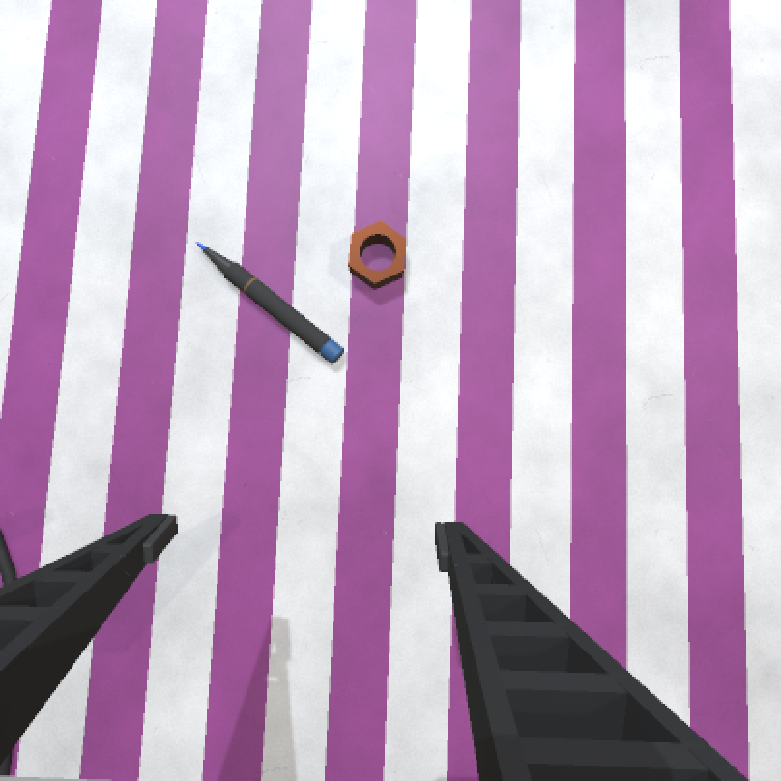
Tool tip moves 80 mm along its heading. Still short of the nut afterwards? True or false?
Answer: true
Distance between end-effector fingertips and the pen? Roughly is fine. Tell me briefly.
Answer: Distance from the fingertips to the pen: 122 mm.
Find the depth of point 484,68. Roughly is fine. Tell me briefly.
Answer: Point 484,68 is at a depth of 252 mm.
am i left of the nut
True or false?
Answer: true
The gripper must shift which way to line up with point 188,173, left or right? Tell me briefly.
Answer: Relative to my fingers, point 188,173 is on my left.
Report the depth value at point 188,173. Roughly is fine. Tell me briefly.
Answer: In camera coordinates, point 188,173 has a depth of 246 mm.
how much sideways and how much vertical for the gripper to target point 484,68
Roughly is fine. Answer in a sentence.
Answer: To line the gripper up with point 484,68, it should move 68 mm to the right and 165 mm up.
